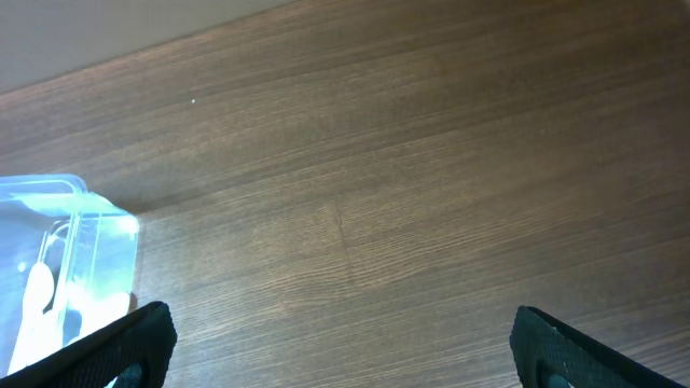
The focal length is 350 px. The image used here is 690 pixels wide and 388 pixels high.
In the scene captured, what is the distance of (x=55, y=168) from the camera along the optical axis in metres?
0.421

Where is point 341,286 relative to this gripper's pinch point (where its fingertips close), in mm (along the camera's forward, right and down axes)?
(258, 0, 59)

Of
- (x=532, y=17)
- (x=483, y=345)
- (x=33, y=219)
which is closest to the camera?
(x=483, y=345)

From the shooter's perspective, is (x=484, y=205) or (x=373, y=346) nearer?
(x=373, y=346)

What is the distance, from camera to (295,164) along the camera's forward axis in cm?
39.9

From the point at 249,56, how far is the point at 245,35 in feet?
0.120

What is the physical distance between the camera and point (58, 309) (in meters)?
0.349

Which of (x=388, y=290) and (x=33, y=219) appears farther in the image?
(x=33, y=219)

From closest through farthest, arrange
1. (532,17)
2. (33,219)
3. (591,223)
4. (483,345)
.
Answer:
(483,345)
(591,223)
(33,219)
(532,17)

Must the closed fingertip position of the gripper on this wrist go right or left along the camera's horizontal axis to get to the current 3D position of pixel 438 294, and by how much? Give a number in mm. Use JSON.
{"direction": "right", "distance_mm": 95}

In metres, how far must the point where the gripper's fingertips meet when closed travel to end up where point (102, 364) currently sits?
0.054

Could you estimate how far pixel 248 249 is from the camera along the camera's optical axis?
37.2 cm

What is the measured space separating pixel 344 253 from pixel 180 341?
0.608 ft

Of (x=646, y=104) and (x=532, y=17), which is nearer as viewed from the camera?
(x=646, y=104)

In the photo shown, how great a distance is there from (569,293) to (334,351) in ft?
0.764

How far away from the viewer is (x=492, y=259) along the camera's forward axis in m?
0.350

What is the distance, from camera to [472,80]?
16.43 inches

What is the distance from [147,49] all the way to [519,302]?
54.4cm

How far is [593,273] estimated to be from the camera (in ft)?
1.109

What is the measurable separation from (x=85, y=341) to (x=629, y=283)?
1.391 feet

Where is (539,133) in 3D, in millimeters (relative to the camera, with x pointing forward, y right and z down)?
(389, 221, -67)

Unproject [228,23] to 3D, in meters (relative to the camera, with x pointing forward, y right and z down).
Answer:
(0.472, -0.155, -0.230)

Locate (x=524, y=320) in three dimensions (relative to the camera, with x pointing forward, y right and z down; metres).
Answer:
(0.089, 0.047, 0.033)

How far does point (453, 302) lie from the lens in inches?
13.38

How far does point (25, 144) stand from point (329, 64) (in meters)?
0.395

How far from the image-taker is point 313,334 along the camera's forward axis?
0.340 metres

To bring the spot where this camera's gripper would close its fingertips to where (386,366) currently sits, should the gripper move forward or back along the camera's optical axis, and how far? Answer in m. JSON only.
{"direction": "forward", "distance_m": 0.232}
